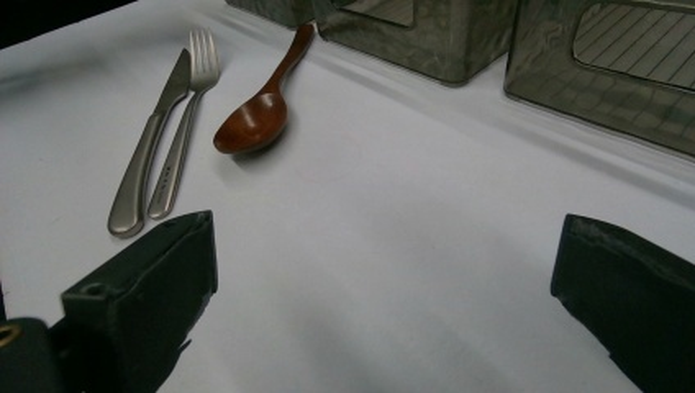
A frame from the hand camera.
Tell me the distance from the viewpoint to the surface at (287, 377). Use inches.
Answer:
5.1 inches
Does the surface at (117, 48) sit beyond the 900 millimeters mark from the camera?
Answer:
no
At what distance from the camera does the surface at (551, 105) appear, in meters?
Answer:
0.198 meters
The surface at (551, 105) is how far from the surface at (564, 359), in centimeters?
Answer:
13.9 centimeters
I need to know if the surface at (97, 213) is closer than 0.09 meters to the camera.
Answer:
no
